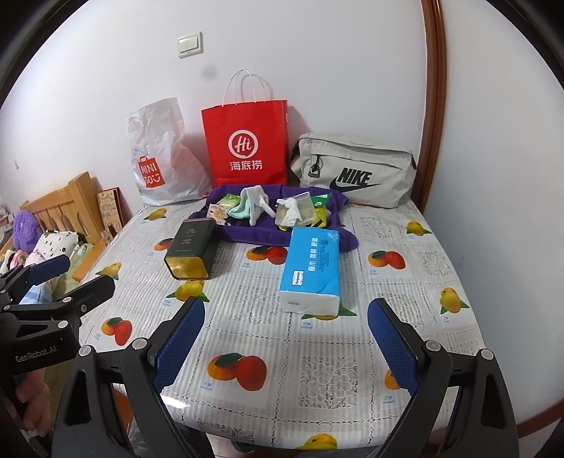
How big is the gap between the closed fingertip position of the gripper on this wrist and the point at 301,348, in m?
0.20

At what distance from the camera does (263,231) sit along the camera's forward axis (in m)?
0.44

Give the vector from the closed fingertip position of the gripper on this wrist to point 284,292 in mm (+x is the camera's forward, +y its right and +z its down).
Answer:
(173, -3, 38)

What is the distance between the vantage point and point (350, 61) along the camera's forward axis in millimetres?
482

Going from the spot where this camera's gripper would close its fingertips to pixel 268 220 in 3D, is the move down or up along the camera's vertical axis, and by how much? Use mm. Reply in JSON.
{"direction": "up", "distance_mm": 82}

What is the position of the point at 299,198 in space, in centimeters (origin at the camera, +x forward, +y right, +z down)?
(50.7, 3.0, -9.7)

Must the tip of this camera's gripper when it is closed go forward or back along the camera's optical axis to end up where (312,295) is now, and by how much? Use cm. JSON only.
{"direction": "forward", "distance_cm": 16.7}

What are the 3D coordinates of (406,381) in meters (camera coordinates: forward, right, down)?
(0.063, 0.048, 0.056)

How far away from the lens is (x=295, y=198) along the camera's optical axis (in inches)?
20.18

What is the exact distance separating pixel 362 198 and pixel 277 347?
45.2cm

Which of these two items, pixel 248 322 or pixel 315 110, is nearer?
pixel 248 322

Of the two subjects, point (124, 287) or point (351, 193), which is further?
point (351, 193)

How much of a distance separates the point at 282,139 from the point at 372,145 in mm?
251

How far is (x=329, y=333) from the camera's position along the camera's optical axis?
29.7 centimetres

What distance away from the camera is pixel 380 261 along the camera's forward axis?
16.10 inches

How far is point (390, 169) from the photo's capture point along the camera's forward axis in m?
0.53

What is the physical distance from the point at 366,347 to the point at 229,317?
0.21 meters

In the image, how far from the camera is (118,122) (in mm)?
586

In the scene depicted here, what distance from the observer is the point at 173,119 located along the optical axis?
465 mm

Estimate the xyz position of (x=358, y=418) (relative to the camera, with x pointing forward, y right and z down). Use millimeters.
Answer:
(192, 91, 225)

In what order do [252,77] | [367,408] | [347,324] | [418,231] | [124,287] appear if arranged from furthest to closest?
1. [252,77]
2. [418,231]
3. [124,287]
4. [347,324]
5. [367,408]

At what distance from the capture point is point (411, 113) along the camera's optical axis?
0.56 m

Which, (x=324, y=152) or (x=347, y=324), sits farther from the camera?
(x=324, y=152)

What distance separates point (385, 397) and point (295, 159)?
622 millimetres

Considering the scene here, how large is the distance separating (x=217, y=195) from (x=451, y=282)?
622 mm

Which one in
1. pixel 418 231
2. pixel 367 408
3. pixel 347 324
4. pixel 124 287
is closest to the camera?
pixel 367 408

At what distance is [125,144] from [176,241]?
0.66m
